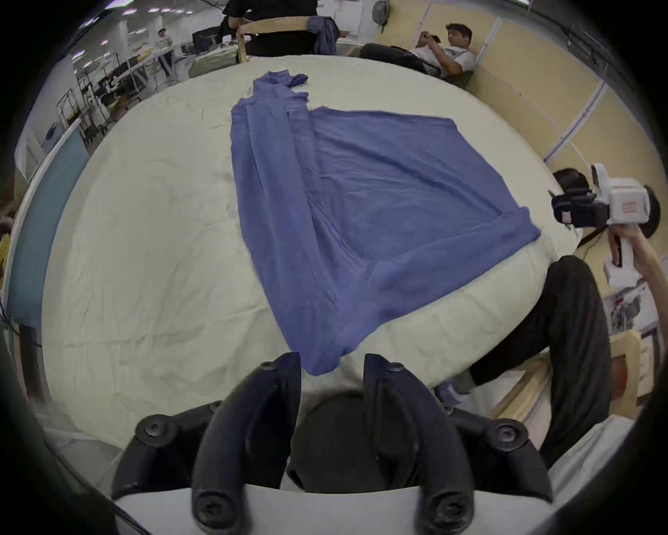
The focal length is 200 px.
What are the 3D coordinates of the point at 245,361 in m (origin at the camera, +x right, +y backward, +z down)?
(-0.078, -0.150, 0.081)

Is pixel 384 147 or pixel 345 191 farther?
pixel 384 147

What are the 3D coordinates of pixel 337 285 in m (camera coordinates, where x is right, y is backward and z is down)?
(0.003, -0.183, 0.015)

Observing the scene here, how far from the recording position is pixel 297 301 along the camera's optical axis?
171 millimetres

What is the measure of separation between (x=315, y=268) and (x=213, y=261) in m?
0.106

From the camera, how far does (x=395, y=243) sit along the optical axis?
0.682 feet

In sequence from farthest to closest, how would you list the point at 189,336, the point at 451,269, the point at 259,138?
the point at 259,138 > the point at 451,269 > the point at 189,336

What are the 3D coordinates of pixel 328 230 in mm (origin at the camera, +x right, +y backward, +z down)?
(-6, -202, -40)

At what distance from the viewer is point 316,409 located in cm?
14.0

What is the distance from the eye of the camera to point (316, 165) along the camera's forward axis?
23.4cm

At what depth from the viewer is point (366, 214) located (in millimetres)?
215

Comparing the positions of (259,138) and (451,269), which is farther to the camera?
(259,138)

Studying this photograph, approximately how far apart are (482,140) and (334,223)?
552 millimetres

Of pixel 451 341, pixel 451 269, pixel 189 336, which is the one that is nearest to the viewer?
pixel 189 336

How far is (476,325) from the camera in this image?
0.190 metres

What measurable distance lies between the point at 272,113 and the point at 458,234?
1.219ft

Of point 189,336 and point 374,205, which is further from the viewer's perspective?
point 374,205

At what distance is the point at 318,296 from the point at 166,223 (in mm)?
208

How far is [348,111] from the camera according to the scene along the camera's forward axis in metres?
0.305

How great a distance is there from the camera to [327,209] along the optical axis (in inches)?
8.31

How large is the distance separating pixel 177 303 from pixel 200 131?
0.313 m

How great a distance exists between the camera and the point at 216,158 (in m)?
0.226

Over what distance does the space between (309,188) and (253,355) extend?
0.608ft
